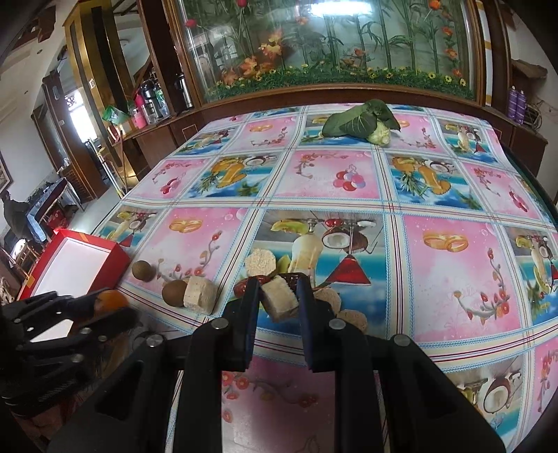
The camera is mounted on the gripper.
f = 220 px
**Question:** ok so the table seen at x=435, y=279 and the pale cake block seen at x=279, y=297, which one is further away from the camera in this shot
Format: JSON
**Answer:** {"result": "table"}

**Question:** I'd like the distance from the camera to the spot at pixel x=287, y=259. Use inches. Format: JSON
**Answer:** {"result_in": 7.2}

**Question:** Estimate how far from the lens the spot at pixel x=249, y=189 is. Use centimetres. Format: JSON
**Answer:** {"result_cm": 27.3}

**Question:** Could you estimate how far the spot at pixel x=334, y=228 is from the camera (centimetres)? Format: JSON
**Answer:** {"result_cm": 19.7}

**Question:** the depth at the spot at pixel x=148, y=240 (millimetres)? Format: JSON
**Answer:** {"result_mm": 246}

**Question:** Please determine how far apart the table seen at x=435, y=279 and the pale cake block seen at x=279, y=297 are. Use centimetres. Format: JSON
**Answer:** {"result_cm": 12.9}

